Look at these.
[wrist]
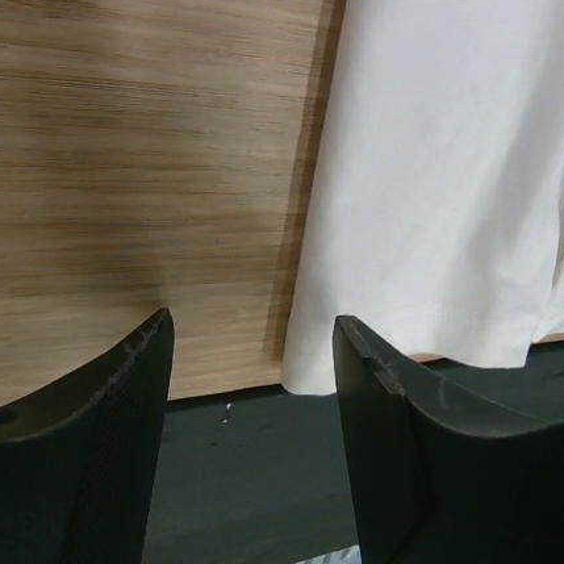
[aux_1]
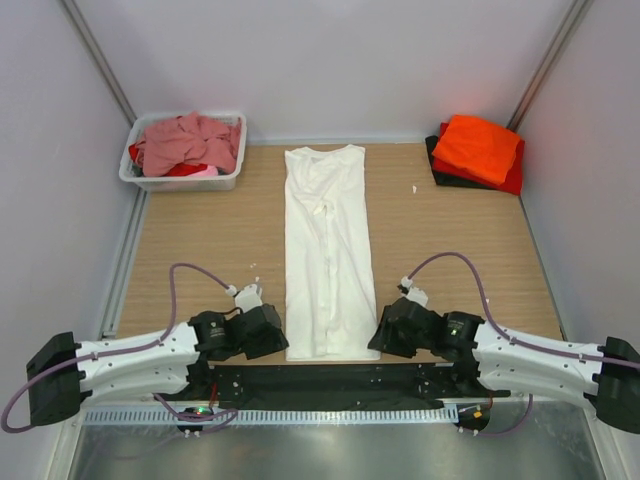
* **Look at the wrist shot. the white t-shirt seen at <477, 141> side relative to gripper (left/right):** Right.
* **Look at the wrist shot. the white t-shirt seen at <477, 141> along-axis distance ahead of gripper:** 4.7 cm.
